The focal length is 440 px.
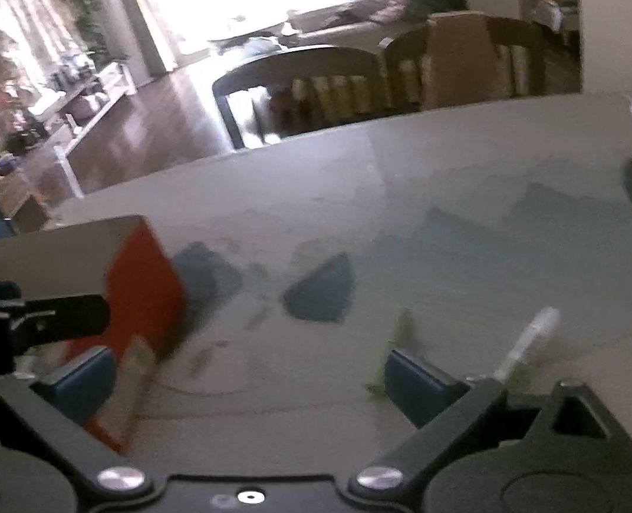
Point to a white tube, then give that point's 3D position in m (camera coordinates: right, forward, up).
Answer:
(530, 337), at (0.182, 0.333, -0.067)

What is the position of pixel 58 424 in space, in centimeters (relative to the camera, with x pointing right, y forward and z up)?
(-4.5, 6.5, -3.1)

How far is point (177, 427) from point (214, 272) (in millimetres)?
195

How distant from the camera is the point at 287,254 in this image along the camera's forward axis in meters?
0.486

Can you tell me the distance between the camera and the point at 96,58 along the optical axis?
12.624 ft

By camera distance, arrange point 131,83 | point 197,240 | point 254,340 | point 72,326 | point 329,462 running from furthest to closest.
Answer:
point 131,83
point 197,240
point 254,340
point 329,462
point 72,326

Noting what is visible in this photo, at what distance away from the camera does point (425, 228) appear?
46.9cm

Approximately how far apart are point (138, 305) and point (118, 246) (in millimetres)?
92

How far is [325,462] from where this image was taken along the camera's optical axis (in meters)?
0.298

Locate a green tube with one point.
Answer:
[401, 337]

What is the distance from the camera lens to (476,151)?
56.0 centimetres

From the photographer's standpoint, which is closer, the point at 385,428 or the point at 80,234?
the point at 385,428

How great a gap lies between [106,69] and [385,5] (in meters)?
3.113

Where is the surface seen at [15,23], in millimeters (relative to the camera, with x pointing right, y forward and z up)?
(-2442, 2665, 1987)

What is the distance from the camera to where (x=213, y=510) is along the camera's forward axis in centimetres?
5.0

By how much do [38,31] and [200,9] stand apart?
200.4 centimetres

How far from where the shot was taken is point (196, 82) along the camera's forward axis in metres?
4.033

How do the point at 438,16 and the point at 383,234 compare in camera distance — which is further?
the point at 438,16

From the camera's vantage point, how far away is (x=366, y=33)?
69.71 inches
